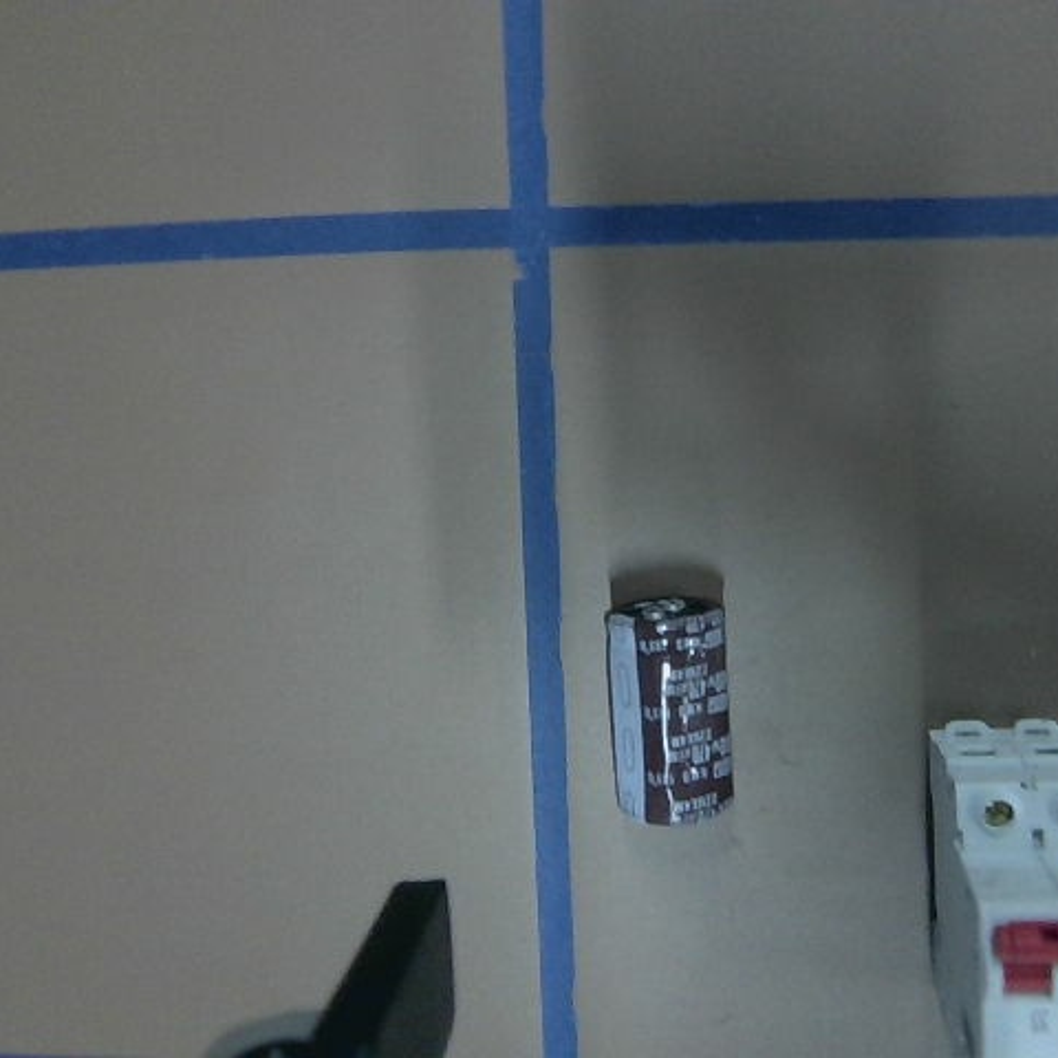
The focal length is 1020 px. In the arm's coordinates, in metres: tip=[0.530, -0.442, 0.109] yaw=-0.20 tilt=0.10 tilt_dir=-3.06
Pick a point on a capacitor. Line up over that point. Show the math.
Capacitor: pixel (671, 717)
Spot straight below the gripper: (761, 693)
Offset right in the picture ≈ -0.021 m
Offset up in the picture ≈ 0.002 m
Picture right, in the arm's axes = (cos(yaw), sin(yaw)) = (cos(-0.20), sin(-0.20)) = (0.980, -0.199)
Picture up, in the arm's axes = (-sin(yaw), cos(yaw)) = (0.199, 0.980)
Move = offset right × picture right + offset up × picture up = -0.021 × (0.980, -0.199) + 0.002 × (0.199, 0.980) = (-0.020, 0.006) m
Target = tip + move = (0.530, -0.442) + (-0.020, 0.006) = (0.510, -0.436) m
Distance to move = √((-0.020)² + 0.006²) = 0.021 m
Lined up to begin with (within 0.02 m)? 0.021 ≥ 0.02, so no
